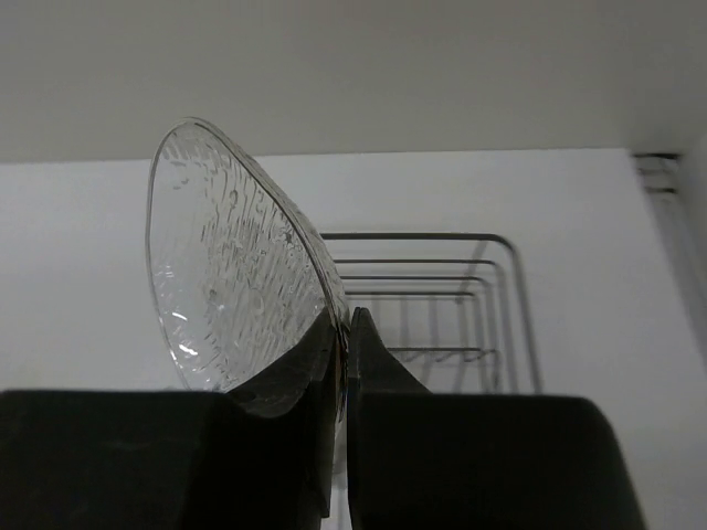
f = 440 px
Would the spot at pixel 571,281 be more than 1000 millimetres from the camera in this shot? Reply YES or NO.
NO
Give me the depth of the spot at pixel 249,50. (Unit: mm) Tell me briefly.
Roughly 428 millimetres.
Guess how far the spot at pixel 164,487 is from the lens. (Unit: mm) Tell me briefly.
Its depth is about 29 millimetres.
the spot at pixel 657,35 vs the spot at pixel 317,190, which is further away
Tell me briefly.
The more distant is the spot at pixel 317,190.
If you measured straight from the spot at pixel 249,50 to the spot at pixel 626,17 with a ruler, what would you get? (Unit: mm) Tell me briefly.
360 millimetres or so.
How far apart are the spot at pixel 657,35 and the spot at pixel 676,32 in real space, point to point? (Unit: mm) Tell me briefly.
Estimated: 17 millimetres.
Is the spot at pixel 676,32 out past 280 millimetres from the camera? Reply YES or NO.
YES
